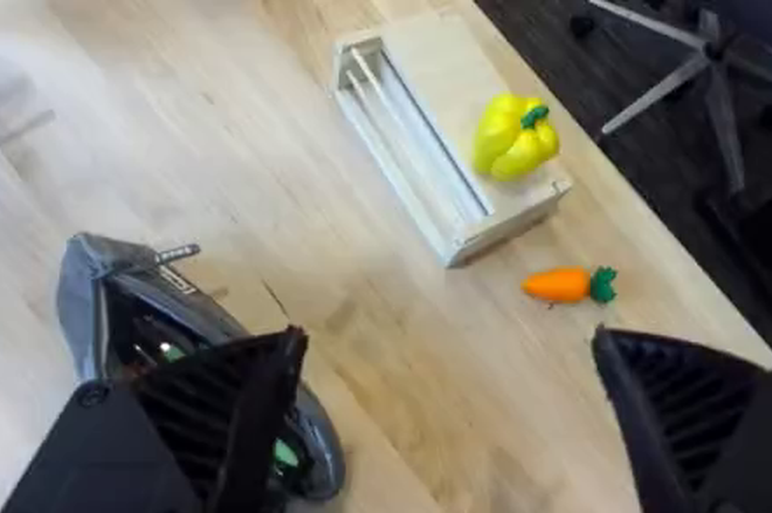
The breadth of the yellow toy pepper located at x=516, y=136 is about two inches.
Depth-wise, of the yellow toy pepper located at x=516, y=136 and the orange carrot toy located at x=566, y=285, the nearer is the yellow toy pepper.
